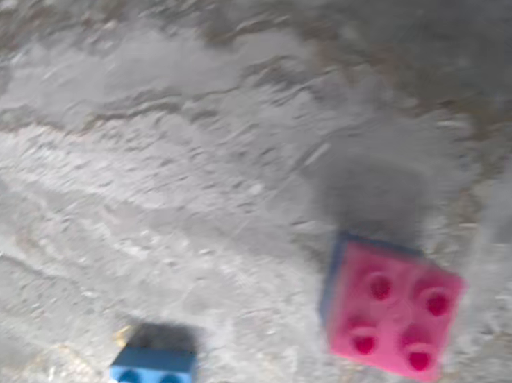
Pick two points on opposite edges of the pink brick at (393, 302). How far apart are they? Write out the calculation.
Real span ~ 3.2 cm
Opposite edges: (375, 366), (407, 256)
Span in the image = sqrt((407 - 375)**2 + (366 - 256)**2) = 115 px
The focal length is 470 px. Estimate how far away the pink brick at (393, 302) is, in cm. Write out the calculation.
Depth = focal length * real span / span in the image = 470 * 3.2 / 115 = 13.1 cm
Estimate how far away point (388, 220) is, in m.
0.172
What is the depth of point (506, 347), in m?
0.171
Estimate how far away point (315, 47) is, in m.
0.169
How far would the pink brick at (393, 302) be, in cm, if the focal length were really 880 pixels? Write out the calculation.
Depth = focal length * real span / span in the image = 880 * 3.2 / 115 = 24.5 cm
